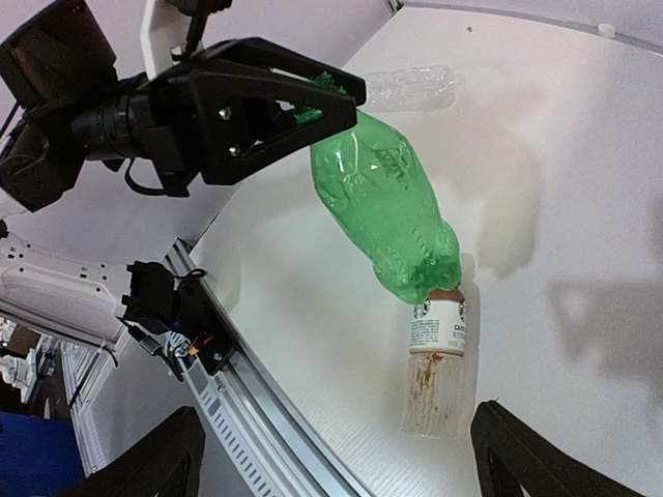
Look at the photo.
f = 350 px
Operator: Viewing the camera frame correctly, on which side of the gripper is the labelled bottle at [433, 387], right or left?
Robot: Right
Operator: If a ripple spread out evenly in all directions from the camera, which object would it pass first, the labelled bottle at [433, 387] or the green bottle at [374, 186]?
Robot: The green bottle
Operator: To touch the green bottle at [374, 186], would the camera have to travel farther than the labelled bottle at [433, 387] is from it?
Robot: No
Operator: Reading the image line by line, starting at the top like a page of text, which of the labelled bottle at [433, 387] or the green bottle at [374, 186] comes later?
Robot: The labelled bottle
